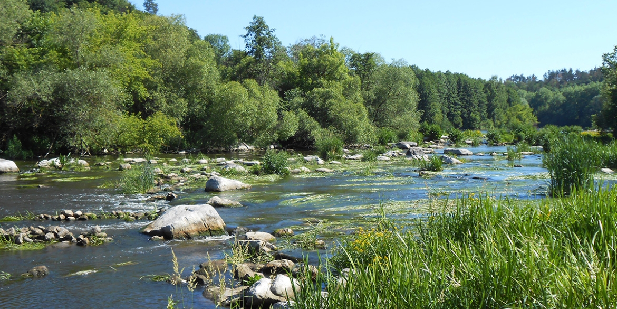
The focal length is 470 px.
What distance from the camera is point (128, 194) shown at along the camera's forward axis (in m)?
15.1

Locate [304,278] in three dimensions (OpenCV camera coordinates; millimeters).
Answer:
(-35, 1105, 4180)

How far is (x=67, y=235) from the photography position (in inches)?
360

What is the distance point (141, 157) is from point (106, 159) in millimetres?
2710

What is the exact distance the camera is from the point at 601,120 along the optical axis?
4872 centimetres

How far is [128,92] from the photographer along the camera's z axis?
35.1 metres

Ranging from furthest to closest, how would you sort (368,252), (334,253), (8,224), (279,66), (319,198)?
(279,66)
(319,198)
(8,224)
(334,253)
(368,252)

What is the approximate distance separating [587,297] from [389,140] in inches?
1722

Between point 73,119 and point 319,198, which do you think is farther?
point 73,119

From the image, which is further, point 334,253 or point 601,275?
point 334,253

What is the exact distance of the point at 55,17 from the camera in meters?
32.8

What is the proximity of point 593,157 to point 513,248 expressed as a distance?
371 inches

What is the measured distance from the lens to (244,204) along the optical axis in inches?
519

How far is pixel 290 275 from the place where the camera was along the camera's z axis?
13.2 feet

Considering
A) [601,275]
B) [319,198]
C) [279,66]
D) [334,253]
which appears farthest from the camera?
[279,66]

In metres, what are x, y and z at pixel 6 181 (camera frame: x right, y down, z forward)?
(-11.37, 1.03, 17.64)

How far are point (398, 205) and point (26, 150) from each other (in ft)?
85.2

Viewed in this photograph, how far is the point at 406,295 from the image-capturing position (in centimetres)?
359

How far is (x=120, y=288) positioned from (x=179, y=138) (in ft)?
99.1

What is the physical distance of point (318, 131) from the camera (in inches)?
1527

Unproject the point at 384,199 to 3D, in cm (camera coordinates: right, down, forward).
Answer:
(206, 123, 1269)

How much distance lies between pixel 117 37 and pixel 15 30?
778 cm
